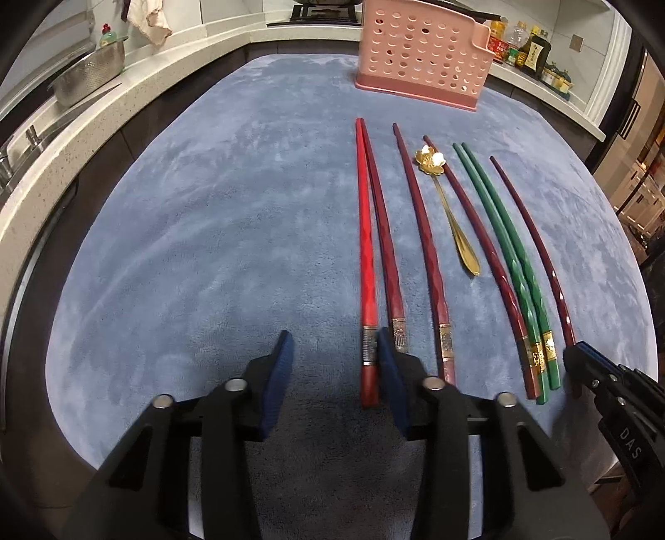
**Question:** Let me know the depth of the bright red chopstick located at (365, 248). A rough figure will do.
**Answer:** It's roughly 147 mm from the lens.

**Question:** am i right that pixel (374, 264) is further from camera than pixel (334, 142)
**Answer:** No.

**Question:** Looking at this photo, what's the depth of pixel (480, 123)? A rough figure will do.
**Answer:** I'd estimate 260 mm.

**Question:** Is distance camera to pixel (332, 66) smaller than 780 mm?
**Answer:** Yes.

**Question:** Looking at this photo, what's the depth of pixel (172, 177)? A rough figure will do.
**Answer:** Roughly 178 mm.

**Question:** What is the distance between the camera and pixel (482, 80)? A rough figure will do.
**Answer:** Estimated at 239 mm.

**Question:** Does the gap between the lens and pixel (278, 447) exceed 190 mm?
**Answer:** No.

